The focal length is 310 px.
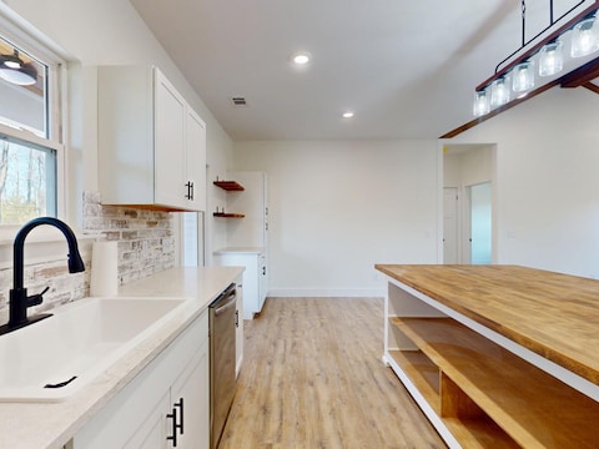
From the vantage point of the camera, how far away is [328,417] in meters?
2.01

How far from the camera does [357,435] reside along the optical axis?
1840 millimetres

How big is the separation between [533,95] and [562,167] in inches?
51.0

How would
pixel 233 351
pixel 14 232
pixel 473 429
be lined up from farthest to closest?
pixel 233 351 → pixel 473 429 → pixel 14 232

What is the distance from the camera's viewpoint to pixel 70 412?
555mm

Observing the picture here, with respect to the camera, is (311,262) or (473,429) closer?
(473,429)

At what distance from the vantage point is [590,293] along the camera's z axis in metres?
1.59

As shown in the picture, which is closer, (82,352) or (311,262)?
(82,352)

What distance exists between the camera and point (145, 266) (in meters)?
2.11

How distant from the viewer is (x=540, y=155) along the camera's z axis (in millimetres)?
5276

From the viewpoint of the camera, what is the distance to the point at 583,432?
47.5 inches

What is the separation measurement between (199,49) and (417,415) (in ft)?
10.3

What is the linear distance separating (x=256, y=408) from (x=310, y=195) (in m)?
3.73

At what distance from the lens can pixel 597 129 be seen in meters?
5.27

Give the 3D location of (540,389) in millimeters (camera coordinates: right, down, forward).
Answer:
(1142, 787, 1515)

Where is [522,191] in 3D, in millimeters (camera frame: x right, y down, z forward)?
(3662, -545, 5257)

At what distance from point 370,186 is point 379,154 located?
588 millimetres

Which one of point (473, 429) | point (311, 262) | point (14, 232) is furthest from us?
point (311, 262)

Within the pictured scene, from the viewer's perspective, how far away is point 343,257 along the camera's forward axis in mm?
5351

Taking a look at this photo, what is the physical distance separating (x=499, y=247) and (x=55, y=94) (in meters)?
5.94

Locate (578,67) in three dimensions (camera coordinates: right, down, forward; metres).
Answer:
(3.87, -2.18, 4.47)

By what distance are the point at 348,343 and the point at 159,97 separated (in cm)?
280

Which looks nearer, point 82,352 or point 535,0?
point 82,352
